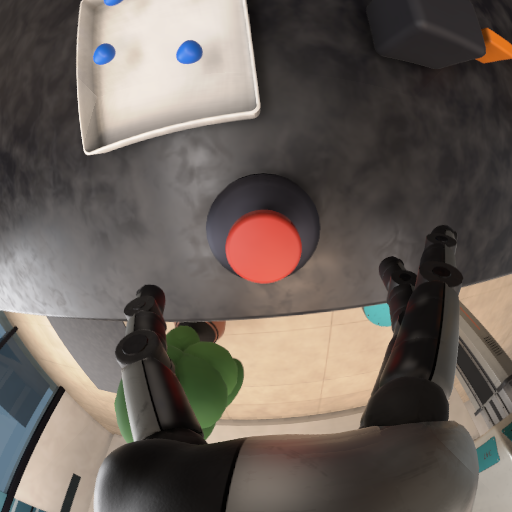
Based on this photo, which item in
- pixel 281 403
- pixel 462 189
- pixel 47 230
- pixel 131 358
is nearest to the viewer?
pixel 131 358

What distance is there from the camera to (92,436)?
2354 mm

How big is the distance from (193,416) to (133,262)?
0.250 m

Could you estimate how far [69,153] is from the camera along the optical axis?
20.6 cm

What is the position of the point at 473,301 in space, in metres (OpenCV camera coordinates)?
(1.837, 0.384, 1.353)

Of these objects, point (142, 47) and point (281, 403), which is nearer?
point (142, 47)

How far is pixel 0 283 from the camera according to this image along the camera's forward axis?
12.00 inches

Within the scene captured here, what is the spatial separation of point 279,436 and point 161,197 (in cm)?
24.6

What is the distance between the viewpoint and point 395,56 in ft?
0.476

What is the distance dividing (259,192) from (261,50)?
0.148 meters

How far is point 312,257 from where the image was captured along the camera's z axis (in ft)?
0.857

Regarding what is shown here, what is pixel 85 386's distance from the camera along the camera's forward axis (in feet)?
6.630

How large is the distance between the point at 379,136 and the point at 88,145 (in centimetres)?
30.2

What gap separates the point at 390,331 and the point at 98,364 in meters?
2.544

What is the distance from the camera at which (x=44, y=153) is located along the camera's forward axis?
202 mm

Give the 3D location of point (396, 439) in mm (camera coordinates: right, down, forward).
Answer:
(22, 28, 24)

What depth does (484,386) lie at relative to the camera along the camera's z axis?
43.1 cm

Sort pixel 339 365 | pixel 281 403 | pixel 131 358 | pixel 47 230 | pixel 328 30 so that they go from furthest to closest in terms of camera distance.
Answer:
pixel 281 403
pixel 339 365
pixel 47 230
pixel 328 30
pixel 131 358

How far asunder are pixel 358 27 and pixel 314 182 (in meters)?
0.189

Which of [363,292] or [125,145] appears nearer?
[125,145]

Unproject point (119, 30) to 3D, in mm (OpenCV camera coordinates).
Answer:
(-151, -250, 141)

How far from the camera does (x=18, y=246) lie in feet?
0.862

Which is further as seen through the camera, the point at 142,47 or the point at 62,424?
the point at 62,424
